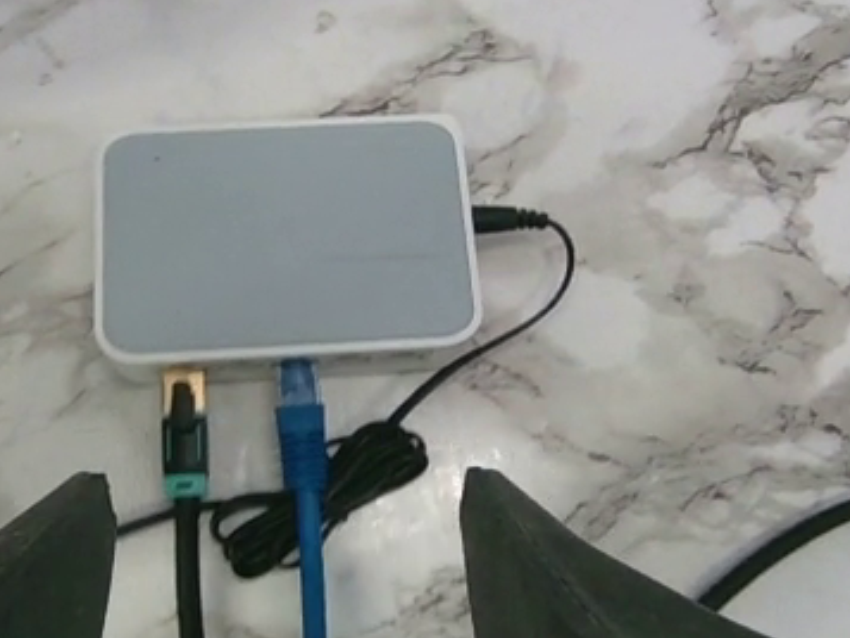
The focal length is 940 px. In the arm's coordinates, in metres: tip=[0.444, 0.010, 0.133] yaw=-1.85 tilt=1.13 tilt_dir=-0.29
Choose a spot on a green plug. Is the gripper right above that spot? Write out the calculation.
Green plug: at (182, 443)
Spot straight below the gripper: (298, 545)
Gap right in the image ~ -0.031 m
Gap up in the image ~ 0.027 m
Image right, in the arm's axes = (cos(yaw), sin(yaw)) = (cos(-1.85), sin(-1.85)) = (-0.276, -0.961)
Image up, in the arm's axes = (-sin(yaw), cos(yaw)) = (0.961, -0.276)
Move = gap right * image right + gap up * image up = -0.031 * (-0.276, -0.961) + 0.027 * (0.961, -0.276) = (0.035, 0.022) m
New position = tip + move = (0.444, 0.010) + (0.035, 0.022) = (0.479, 0.032) m
Distance to move = sqrt(0.035**2 + 0.022**2) = 0.041 m
Lined up (within 0.02 m)? 0.041 >= 0.02, so no
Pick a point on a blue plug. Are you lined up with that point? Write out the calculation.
Blue plug: at (301, 386)
Spot straight below the gripper: (298, 545)
Gap right in the image ~ 0.001 m
Gap up in the image ~ 0.042 m
Image right, in the arm's axes = (cos(yaw), sin(yaw)) = (cos(-1.85), sin(-1.85)) = (-0.276, -0.961)
Image up, in the arm's axes = (-sin(yaw), cos(yaw)) = (0.961, -0.276)
Move = gap right * image right + gap up * image up = 0.001 * (-0.276, -0.961) + 0.042 * (0.961, -0.276) = (0.040, -0.013) m
New position = tip + move = (0.444, 0.010) + (0.040, -0.013) = (0.484, -0.003) m
Distance to move = sqrt(0.040**2 + (-0.013)**2) = 0.042 m
Lined up (within 0.02 m)? 0.042 >= 0.02, so no
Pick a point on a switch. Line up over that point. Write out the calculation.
Switch: at (284, 236)
Spot straight below the gripper: (298, 545)
Gap right in the image ~ -0.003 m
Gap up in the image ~ 0.083 m
Image right, in the arm's axes = (cos(yaw), sin(yaw)) = (cos(-1.85), sin(-1.85)) = (-0.276, -0.961)
Image up, in the arm's axes = (-sin(yaw), cos(yaw)) = (0.961, -0.276)
Move = gap right * image right + gap up * image up = -0.003 * (-0.276, -0.961) + 0.083 * (0.961, -0.276) = (0.081, -0.020) m
New position = tip + move = (0.444, 0.010) + (0.081, -0.020) = (0.525, -0.010) m
Distance to move = sqrt(0.081**2 + (-0.020)**2) = 0.083 m
Lined up already (within 0.02 m)? 0.083 >= 0.02, so no
